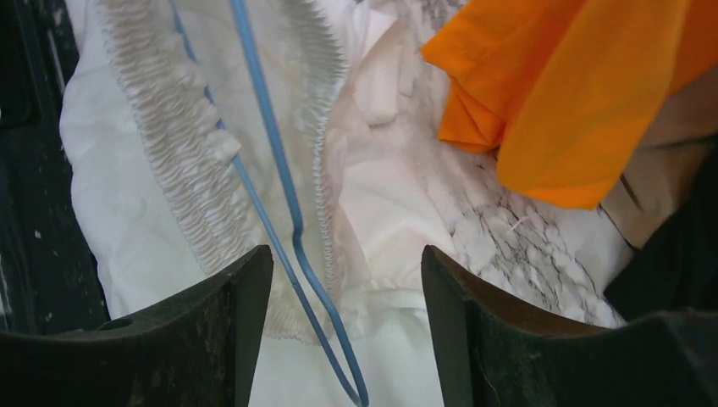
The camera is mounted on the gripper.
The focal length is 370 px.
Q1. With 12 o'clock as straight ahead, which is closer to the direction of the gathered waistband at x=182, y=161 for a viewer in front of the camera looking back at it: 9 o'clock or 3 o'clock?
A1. 3 o'clock

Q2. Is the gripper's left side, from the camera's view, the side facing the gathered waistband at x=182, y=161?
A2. yes

